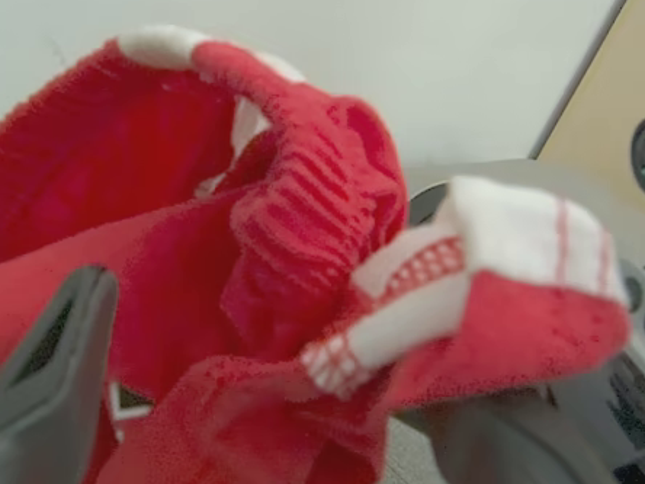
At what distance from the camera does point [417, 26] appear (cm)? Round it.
It's 112 centimeters away.
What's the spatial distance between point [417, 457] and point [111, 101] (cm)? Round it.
44 centimeters
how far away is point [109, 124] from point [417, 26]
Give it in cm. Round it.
That's roughly 105 centimeters.
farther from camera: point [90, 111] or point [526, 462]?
Point [90, 111] is further away.
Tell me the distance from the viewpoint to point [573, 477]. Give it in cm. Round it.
Around 7 centimeters.
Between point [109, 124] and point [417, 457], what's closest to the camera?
Point [109, 124] sits closer.
